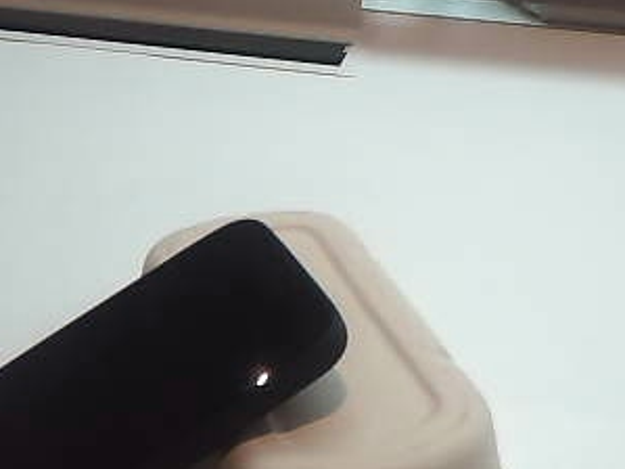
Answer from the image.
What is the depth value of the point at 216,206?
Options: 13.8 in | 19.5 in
19.5 in
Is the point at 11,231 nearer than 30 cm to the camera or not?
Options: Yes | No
No
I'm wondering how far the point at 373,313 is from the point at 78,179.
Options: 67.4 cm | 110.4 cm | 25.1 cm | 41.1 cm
25.1 cm
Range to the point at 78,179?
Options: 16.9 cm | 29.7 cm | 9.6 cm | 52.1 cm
52.1 cm
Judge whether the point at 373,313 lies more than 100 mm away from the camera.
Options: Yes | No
Yes
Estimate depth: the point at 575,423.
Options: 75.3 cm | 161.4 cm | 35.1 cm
35.1 cm
